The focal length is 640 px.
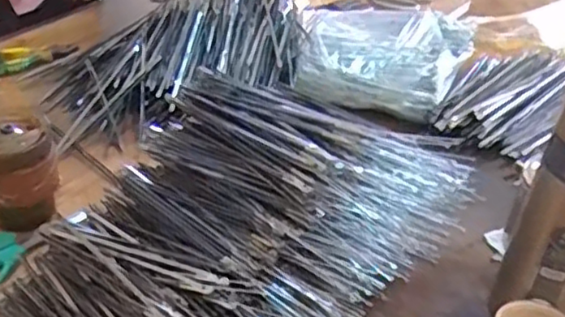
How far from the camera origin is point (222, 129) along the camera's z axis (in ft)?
1.904

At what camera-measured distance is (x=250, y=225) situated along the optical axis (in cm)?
55.7

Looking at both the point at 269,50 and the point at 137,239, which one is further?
the point at 269,50

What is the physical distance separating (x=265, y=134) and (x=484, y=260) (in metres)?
0.250

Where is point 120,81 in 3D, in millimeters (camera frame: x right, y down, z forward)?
(-201, -96, 782)

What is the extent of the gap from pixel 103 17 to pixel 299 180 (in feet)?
2.084

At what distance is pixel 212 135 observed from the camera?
0.582 meters

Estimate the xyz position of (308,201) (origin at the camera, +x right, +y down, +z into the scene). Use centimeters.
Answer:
(2.0, 3.5, 53.4)

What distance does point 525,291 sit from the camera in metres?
0.545

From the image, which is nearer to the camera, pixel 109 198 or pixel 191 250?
pixel 191 250

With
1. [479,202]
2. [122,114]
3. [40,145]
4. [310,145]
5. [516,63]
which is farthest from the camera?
[516,63]

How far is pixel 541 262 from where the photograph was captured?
1.727ft

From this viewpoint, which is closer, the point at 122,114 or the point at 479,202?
the point at 479,202

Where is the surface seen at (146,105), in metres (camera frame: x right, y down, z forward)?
(-0.171, -0.067, 0.795)

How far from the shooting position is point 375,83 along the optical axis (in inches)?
32.18

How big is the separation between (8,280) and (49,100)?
1.092 ft

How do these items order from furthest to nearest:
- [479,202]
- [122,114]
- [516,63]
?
[516,63] → [122,114] → [479,202]

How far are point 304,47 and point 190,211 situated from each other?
1.185 ft

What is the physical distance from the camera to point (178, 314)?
45.9cm

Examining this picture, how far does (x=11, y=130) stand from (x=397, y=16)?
21.62 inches

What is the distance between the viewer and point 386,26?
0.892m

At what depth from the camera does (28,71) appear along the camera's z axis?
87.2cm

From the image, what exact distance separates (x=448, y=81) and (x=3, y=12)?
29.56 inches
